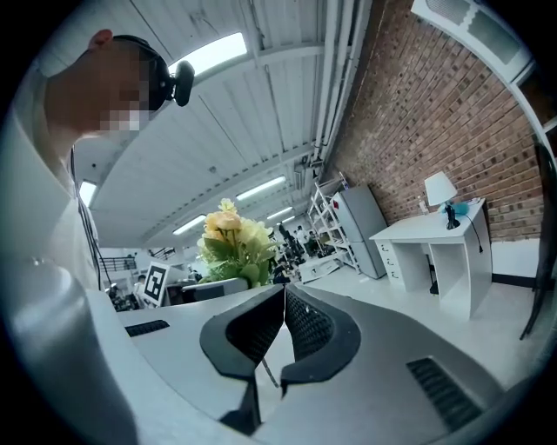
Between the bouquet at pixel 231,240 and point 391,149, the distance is 1.9 meters.
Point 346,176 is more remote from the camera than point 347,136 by 0.7 meters.
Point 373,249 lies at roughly 1.7 meters from the camera.
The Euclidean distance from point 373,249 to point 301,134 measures 2.4 meters.
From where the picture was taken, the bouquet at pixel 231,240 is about 0.2 meters away.
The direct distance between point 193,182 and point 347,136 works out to 2.9 meters.
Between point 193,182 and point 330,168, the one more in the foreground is point 193,182.
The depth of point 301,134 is 2.3 meters.
